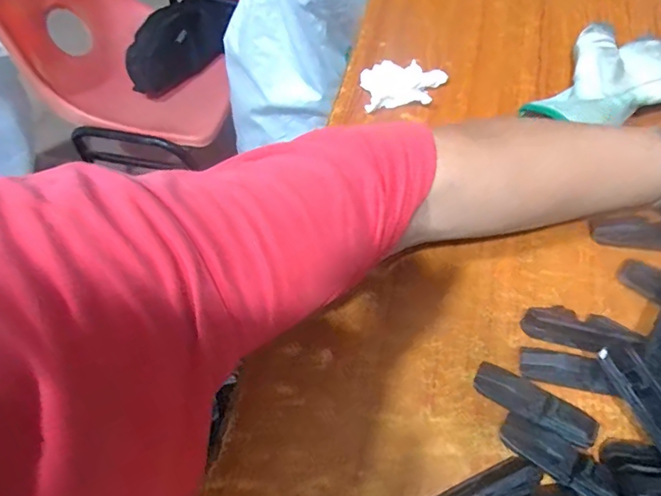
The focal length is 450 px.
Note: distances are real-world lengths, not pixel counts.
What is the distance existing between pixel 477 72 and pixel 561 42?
0.092 m

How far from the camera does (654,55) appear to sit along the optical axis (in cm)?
40.3

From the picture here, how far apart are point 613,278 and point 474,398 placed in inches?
5.44

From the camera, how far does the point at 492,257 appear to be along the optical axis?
0.339 meters

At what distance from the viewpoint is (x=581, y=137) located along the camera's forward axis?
28.1 centimetres

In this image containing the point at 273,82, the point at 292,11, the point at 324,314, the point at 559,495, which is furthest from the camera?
the point at 273,82

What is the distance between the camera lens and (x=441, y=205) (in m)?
0.270

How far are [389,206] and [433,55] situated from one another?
272mm

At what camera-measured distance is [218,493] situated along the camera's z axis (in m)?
0.272

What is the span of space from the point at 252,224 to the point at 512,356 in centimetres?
21.0

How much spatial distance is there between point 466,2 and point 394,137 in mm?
323

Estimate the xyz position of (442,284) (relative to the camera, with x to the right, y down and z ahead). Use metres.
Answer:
(0.081, 0.027, 0.330)

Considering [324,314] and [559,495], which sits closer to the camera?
[559,495]

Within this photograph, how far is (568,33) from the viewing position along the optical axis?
45.0cm

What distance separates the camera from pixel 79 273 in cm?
14.4

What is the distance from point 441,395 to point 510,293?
91 mm

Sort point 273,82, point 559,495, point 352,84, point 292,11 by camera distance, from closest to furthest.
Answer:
point 559,495
point 352,84
point 292,11
point 273,82

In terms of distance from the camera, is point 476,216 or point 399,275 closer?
point 476,216

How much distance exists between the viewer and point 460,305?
1.057 ft

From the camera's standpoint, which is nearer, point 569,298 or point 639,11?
point 569,298

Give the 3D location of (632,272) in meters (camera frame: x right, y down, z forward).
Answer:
(0.210, 0.017, 0.314)

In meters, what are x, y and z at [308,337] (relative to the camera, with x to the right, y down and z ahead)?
(-0.016, 0.062, 0.315)

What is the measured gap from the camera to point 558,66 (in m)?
0.430
